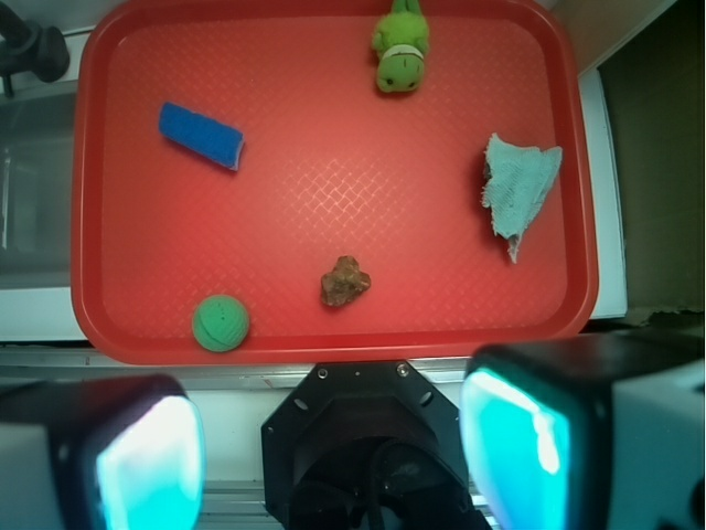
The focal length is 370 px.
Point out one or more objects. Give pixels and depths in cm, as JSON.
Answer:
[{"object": "red tray", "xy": [110, 331], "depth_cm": 27.2}, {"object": "bright blue sponge", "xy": [201, 135], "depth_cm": 27.2}, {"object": "blue cloth", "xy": [517, 189], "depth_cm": 25.6}, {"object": "green ball", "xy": [222, 322], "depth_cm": 25.3}, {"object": "green plush toy", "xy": [400, 51], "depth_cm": 26.1}]

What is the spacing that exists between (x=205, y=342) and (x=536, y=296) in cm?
25.7

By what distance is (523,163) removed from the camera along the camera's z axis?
0.254 m

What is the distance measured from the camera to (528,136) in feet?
0.964

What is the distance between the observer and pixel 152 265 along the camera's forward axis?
11.11 inches

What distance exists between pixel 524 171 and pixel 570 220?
70mm

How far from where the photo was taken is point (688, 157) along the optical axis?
23.5cm

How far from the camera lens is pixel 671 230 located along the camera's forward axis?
254mm

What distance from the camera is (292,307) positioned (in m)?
0.283

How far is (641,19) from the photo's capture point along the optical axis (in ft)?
0.693

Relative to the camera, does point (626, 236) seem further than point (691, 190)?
Yes

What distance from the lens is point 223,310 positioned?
256 millimetres

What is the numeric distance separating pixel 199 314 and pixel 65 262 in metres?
0.132

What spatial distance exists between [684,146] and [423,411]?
0.275m

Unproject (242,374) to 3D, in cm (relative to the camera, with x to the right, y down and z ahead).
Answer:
(-7.2, 8.1, 28.1)

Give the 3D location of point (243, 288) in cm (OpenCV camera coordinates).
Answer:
(-7.2, 1.4, 28.3)
